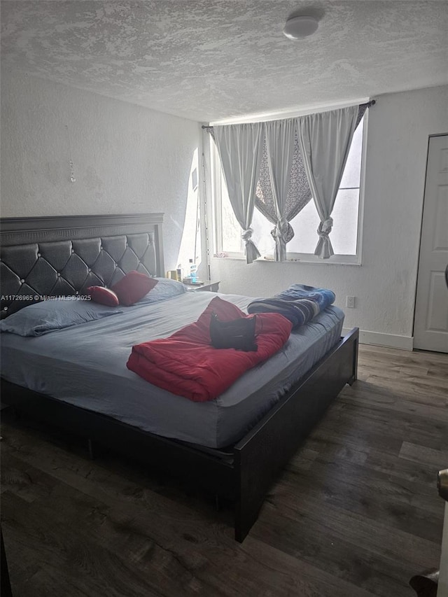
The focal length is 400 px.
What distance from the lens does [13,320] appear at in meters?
2.69

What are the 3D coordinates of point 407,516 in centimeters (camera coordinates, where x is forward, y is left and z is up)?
(191, -88, -105)

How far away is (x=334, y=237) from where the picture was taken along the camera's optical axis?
14.4ft

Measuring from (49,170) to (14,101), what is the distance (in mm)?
514

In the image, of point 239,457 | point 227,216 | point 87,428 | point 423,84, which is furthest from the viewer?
point 227,216

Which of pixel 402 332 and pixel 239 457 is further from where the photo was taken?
pixel 402 332

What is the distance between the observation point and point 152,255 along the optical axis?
4172 millimetres

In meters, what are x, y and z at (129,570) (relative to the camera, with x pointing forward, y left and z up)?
(1.63, 0.39, -1.12)

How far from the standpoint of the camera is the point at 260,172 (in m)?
4.64

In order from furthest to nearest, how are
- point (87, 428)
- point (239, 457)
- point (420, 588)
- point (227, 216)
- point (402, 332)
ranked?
point (227, 216) → point (402, 332) → point (87, 428) → point (239, 457) → point (420, 588)

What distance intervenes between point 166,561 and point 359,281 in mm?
3391

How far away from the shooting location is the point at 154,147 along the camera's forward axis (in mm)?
4148

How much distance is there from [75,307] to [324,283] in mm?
2739

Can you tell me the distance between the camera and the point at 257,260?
4863 mm

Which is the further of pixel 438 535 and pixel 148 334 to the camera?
pixel 148 334

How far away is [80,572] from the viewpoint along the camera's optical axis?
64.1 inches

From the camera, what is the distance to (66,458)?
93.8 inches

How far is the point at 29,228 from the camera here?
9.71ft

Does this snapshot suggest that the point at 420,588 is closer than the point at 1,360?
Yes

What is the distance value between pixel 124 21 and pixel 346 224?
2930mm

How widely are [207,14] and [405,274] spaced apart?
2991 millimetres

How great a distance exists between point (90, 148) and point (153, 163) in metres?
0.83

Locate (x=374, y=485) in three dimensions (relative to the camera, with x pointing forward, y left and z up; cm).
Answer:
(212, -80, -100)
